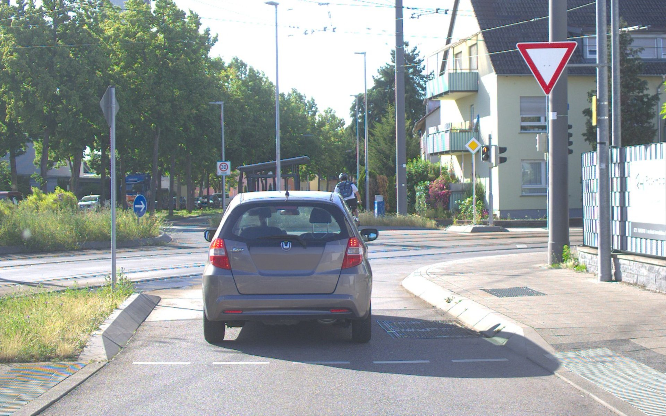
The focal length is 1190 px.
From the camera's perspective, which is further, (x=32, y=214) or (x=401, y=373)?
(x=32, y=214)

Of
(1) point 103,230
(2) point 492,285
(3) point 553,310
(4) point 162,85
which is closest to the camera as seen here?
(3) point 553,310

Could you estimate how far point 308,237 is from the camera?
11.1 metres

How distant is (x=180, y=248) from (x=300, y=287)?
18.7 metres

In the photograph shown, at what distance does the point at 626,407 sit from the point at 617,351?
2588 millimetres

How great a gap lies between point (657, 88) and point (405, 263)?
27.4m

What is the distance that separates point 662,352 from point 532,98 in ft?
139

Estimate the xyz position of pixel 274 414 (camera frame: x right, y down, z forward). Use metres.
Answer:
(-0.39, 1.46, 8.29)

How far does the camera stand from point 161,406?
851 cm

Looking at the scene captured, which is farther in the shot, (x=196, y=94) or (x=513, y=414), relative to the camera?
(x=196, y=94)

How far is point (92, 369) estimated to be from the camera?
1015 centimetres

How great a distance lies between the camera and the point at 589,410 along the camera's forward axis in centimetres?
845

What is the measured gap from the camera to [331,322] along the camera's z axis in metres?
11.0

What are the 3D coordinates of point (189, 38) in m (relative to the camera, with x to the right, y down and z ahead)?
(-7.87, -9.17, 66.23)

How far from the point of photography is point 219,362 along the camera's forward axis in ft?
35.1

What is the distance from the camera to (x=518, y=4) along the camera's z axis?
55281mm

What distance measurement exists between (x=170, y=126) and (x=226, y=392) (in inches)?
2380

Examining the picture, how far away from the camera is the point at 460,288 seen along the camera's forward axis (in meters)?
16.8

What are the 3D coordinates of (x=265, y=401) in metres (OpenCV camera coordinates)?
(-0.48, 1.45, 8.76)

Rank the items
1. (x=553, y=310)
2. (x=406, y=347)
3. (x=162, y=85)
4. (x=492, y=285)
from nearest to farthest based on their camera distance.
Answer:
(x=406, y=347) → (x=553, y=310) → (x=492, y=285) → (x=162, y=85)

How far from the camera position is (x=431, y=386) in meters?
9.52

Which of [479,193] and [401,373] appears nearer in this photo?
[401,373]

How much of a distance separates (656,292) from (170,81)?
177 feet
